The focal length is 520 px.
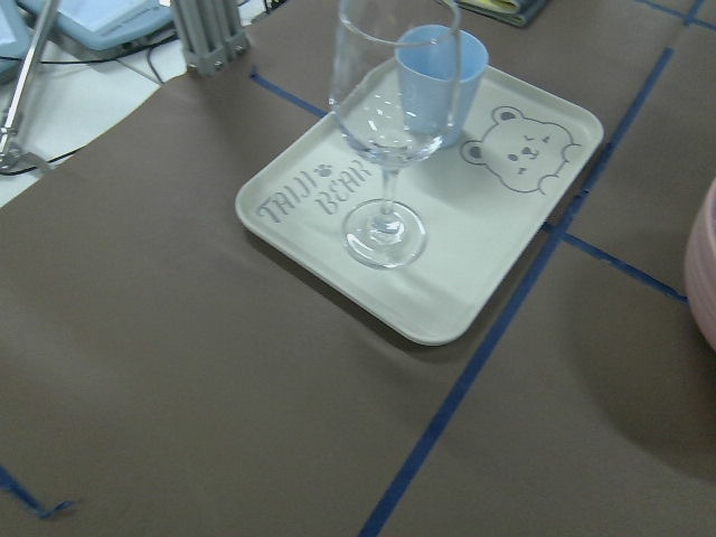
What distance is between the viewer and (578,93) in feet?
1.783

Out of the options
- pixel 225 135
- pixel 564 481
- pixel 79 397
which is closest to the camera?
pixel 564 481

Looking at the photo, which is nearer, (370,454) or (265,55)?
(370,454)

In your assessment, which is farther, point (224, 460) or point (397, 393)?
point (397, 393)

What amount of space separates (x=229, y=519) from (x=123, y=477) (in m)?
0.080

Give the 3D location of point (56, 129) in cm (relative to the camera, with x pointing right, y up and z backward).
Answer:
(-37.6, 17.8, -64.6)

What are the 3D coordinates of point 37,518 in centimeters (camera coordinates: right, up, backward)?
(-20.8, -16.0, -33.5)

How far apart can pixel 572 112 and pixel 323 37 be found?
293 mm

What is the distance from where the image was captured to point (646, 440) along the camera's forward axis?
350mm

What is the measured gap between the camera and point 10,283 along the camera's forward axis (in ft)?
1.425

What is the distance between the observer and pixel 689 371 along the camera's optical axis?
37.6 cm

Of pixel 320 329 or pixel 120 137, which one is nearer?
pixel 320 329

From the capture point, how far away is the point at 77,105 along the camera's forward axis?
2.204 feet

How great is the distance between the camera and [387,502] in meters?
0.334

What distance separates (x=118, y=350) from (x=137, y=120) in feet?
0.865

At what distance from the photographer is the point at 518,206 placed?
18.20 inches

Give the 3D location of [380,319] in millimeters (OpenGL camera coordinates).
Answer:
(18, -37, -406)

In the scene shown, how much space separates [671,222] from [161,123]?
1.620 ft

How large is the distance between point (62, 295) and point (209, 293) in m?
0.122

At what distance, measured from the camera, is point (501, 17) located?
0.623m

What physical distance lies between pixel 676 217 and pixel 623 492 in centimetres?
24.8

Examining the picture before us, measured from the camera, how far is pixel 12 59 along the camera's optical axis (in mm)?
722

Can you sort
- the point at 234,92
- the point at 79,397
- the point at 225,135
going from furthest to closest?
1. the point at 234,92
2. the point at 225,135
3. the point at 79,397
